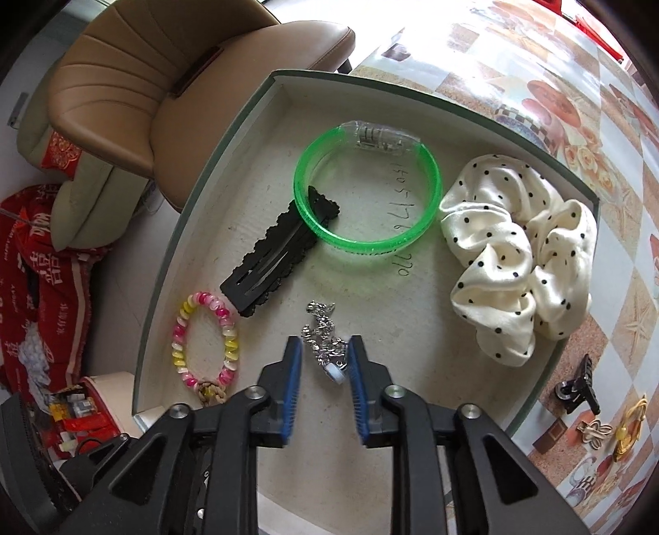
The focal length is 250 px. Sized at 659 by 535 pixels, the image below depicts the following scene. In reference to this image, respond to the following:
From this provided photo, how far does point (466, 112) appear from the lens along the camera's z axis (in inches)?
3.51

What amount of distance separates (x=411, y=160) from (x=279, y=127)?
0.09 m

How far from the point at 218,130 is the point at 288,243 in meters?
0.34

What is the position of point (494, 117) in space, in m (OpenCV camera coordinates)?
(0.113, -0.109, 0.112)

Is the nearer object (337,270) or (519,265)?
(519,265)

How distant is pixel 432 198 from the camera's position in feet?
0.36

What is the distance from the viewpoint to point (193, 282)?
6.40 inches

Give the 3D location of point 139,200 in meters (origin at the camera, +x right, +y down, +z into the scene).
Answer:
(-0.939, -0.417, 1.005)

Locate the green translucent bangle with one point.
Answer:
(362,246)

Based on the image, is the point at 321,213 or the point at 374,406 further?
the point at 321,213

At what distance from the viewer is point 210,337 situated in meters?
0.16

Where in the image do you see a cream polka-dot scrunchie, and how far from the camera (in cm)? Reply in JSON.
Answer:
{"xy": [518, 254], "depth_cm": 7.4}

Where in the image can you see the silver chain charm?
[324, 345]

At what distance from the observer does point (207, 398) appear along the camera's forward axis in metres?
0.15

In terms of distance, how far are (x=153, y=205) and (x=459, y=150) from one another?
1.35m

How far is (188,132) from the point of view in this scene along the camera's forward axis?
36.7cm

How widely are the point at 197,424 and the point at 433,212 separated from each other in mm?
128

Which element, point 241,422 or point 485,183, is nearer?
point 241,422

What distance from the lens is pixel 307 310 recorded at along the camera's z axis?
0.14 m

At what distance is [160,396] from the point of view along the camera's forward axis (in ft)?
0.57
